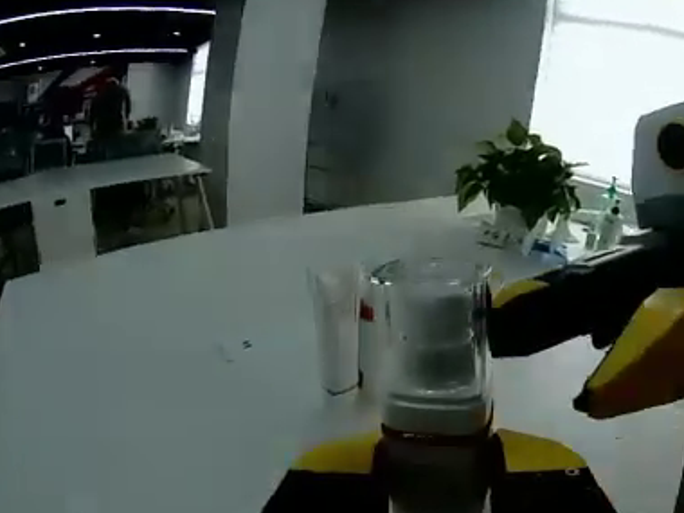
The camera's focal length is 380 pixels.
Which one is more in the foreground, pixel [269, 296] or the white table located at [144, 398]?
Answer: The white table located at [144, 398].
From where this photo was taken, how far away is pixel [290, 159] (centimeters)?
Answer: 297.1cm.
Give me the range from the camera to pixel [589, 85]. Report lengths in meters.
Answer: 1.907m.
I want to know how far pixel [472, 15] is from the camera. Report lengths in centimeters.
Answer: 238.6cm.
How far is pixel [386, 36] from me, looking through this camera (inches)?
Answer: 117.9in.
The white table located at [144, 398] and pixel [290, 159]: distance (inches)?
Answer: 107.1in.
